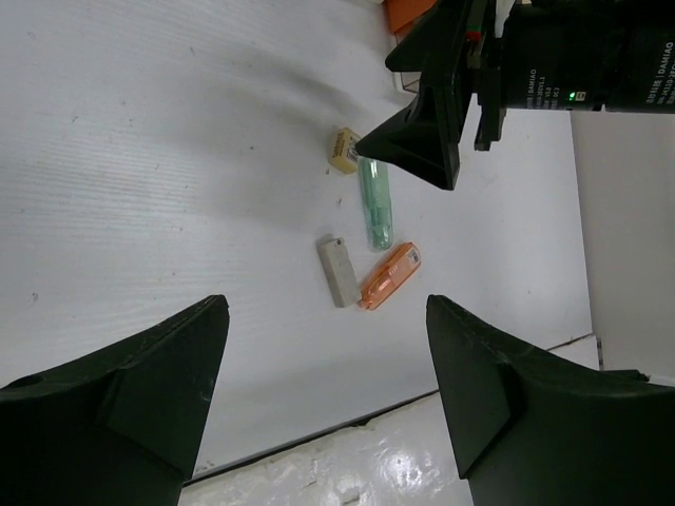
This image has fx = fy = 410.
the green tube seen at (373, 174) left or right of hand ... right
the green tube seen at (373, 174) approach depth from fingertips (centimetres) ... 20.8
